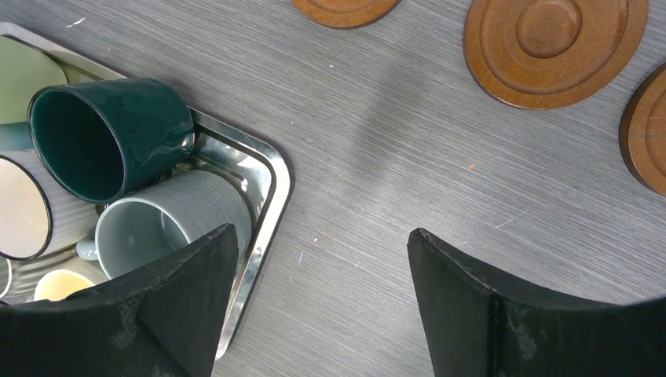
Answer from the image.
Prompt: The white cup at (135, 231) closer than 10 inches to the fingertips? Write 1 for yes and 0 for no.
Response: 1

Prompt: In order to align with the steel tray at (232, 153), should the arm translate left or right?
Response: left

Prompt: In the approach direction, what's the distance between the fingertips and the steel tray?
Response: 5.8 inches

